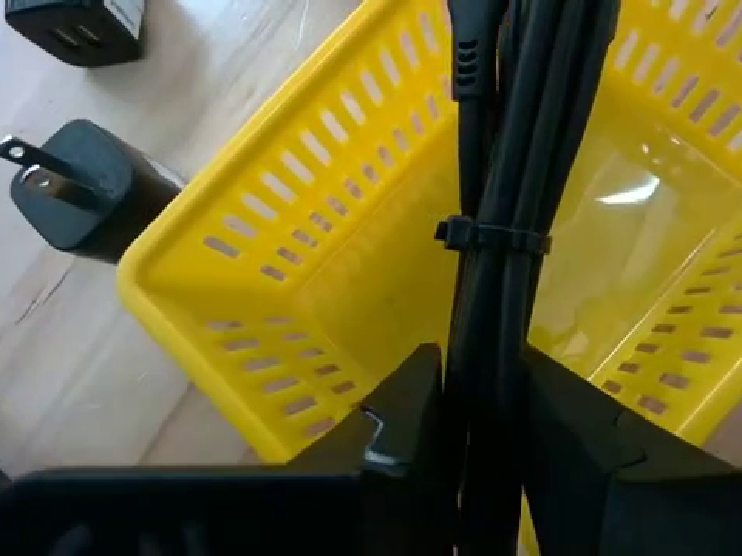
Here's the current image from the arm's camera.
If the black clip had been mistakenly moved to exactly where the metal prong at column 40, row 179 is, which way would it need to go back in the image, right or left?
Right.
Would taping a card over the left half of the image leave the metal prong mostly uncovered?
No.
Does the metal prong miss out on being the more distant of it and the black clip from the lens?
No.
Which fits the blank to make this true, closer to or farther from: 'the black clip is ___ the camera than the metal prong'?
Closer to.
